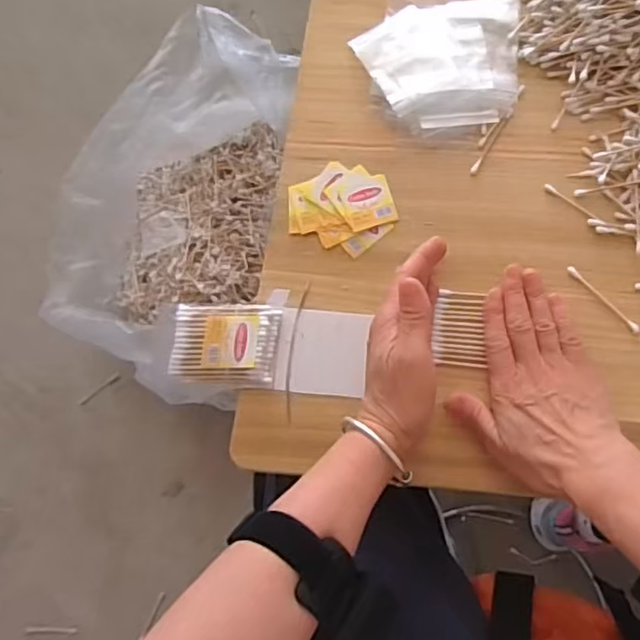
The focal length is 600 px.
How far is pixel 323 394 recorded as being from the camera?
477 mm

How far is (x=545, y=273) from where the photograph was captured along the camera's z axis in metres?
0.445

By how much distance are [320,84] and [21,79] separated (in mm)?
1198

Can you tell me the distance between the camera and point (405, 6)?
1.648 feet

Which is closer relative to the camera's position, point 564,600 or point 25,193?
point 564,600

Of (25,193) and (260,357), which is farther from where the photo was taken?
(25,193)

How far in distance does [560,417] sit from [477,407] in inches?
2.32

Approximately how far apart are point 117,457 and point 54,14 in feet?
3.367

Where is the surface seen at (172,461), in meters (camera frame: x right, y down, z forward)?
(-0.209, 0.207, 1.022)

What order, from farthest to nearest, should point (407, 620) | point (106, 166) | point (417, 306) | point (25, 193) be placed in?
1. point (25, 193)
2. point (106, 166)
3. point (407, 620)
4. point (417, 306)

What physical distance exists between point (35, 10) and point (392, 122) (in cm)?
128.7

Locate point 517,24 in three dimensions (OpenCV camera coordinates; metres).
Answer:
(0.173, -0.259, 0.475)

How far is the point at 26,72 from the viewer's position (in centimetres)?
146.0

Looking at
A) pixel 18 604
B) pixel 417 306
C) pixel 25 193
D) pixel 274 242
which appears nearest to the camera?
pixel 417 306

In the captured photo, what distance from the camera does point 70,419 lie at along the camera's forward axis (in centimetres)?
115.8

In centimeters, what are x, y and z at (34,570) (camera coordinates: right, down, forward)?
(-44.0, 39.4, 115.6)

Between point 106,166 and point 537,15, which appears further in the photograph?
point 106,166

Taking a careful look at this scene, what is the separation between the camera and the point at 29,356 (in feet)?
4.086

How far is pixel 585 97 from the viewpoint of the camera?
0.456m

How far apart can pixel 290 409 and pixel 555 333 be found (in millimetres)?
207

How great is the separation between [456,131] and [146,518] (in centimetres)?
82.2

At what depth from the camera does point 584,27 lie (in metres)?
0.440

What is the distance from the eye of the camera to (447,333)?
1.491 feet
